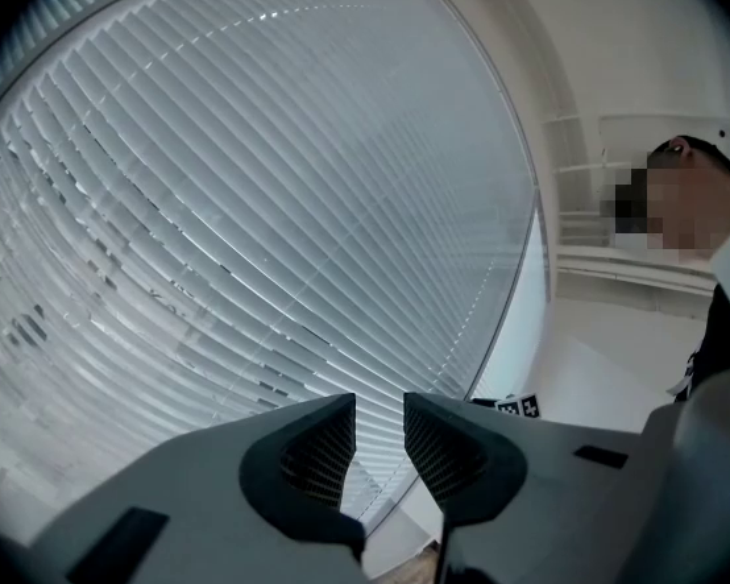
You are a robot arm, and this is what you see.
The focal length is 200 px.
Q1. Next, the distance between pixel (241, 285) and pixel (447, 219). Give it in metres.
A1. roughly 0.344 m

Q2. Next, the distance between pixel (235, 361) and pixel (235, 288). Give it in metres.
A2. roughly 0.079 m

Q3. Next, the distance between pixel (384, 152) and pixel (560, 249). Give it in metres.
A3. roughly 1.884 m

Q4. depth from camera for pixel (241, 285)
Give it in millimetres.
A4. Somewhere near 185 mm.

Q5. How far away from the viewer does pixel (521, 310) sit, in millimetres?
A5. About 687 mm from the camera.

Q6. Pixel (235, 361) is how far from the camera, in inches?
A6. Around 7.4 in.

